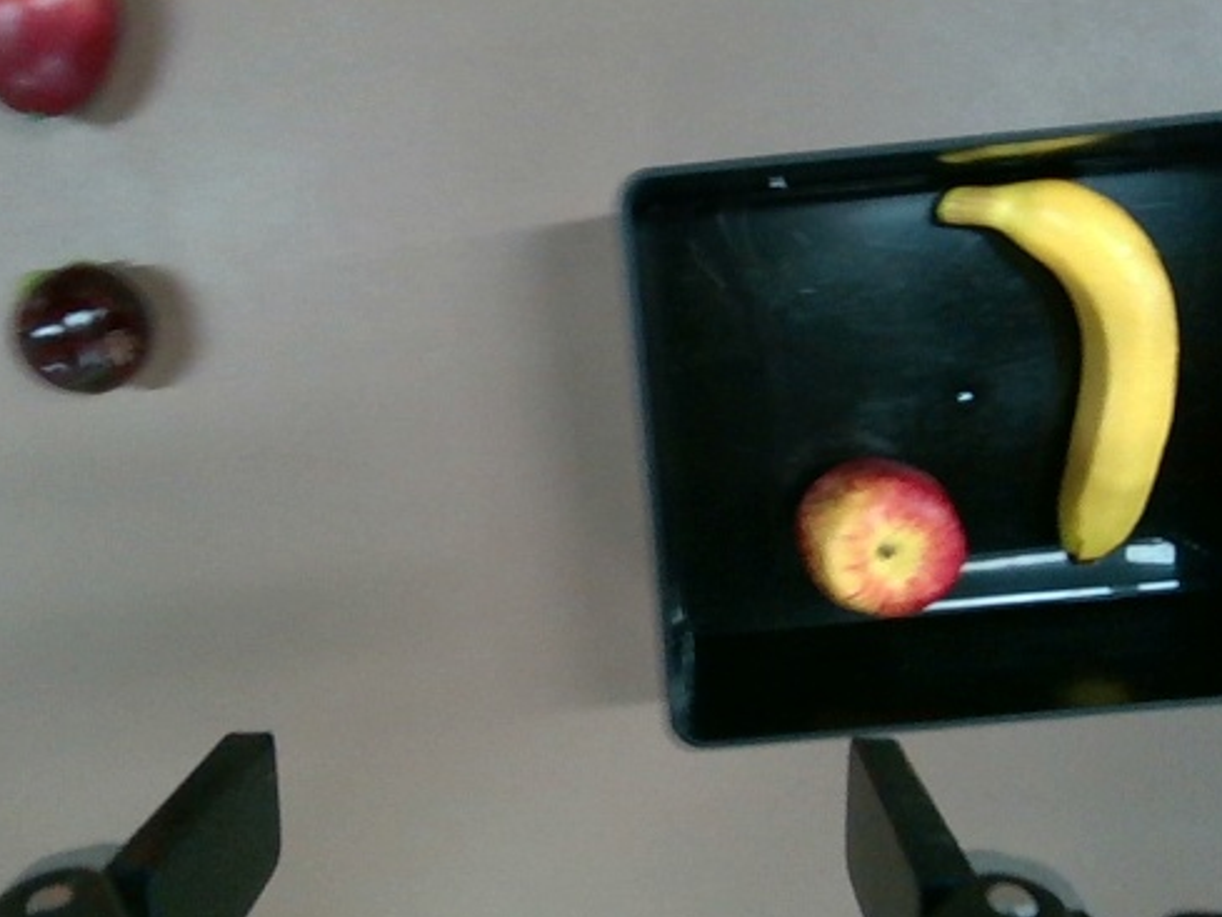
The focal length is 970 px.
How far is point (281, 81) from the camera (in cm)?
46.1
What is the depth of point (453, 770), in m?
0.523
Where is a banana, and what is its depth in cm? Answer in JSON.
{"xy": [1105, 263], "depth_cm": 43.0}
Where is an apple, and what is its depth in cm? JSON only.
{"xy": [883, 548], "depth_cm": 42.7}
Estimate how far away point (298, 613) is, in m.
0.508
